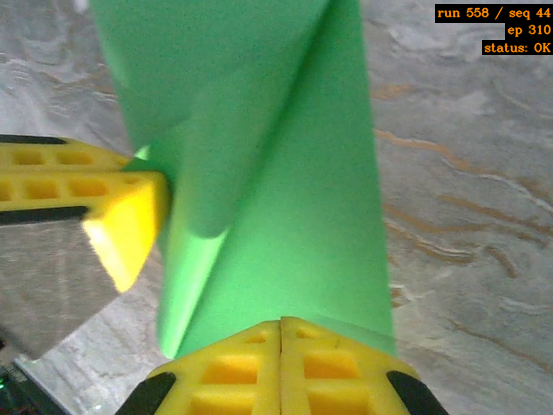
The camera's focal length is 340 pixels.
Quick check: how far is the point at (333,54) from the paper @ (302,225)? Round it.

They're about 2 in apart.

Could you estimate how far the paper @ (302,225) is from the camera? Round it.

The paper @ (302,225) sits about 4 in away.

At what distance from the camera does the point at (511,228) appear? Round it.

I'd estimate 3 in.

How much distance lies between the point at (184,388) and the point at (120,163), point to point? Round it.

About 3 in apart.

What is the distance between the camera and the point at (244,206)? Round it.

The depth is 4 in.

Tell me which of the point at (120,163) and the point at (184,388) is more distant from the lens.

The point at (120,163) is the more distant one.

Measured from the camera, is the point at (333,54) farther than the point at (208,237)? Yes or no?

No.

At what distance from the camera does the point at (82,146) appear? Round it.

5 in or so.

